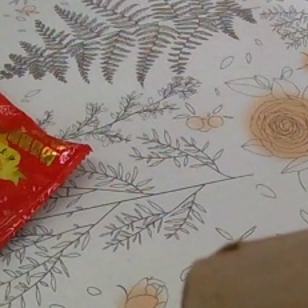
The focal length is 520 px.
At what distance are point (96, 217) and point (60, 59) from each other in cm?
11.3

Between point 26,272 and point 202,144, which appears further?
point 202,144

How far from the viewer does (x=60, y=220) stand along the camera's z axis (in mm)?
239

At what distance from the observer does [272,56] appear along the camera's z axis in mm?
299

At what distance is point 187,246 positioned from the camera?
8.89 inches

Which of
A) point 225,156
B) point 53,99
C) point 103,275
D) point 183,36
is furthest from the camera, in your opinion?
point 183,36

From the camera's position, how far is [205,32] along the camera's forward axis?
0.32m

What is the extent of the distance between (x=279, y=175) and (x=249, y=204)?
23mm

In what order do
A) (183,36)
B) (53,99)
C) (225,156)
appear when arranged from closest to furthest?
(225,156) < (53,99) < (183,36)

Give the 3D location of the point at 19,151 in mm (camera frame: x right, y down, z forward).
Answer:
(-63, -1, 254)

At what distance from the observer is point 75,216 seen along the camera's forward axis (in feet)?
0.79

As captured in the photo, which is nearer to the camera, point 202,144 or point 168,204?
point 168,204

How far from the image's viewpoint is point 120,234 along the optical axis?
0.23m

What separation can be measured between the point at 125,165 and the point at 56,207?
38mm

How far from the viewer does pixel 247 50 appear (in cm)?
30.4

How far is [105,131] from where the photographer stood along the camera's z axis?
0.890ft

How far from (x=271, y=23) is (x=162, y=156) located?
12.3cm

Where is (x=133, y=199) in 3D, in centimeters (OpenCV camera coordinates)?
(-0.9, 2.1, 24.4)

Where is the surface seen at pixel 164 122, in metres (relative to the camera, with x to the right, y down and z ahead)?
(0.006, -0.016, 0.272)

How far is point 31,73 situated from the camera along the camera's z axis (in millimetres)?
302

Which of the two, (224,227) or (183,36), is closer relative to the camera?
(224,227)

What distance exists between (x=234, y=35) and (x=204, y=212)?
0.13 meters

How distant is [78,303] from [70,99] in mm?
118
